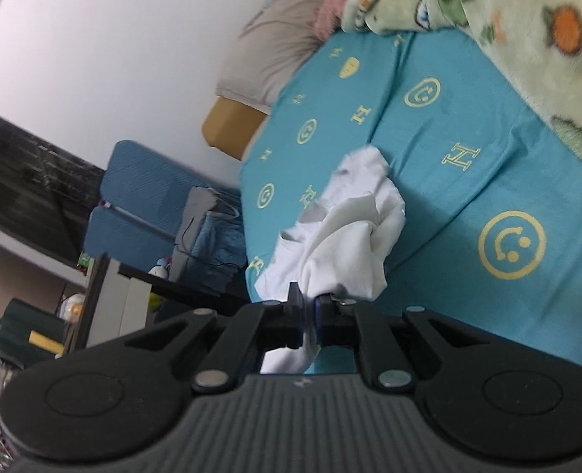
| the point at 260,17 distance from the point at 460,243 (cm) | 108.6 |
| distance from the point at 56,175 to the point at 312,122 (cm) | 155.4 |
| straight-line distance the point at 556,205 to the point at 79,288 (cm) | 237.3 |
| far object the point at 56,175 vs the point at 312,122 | point at 56,175 |
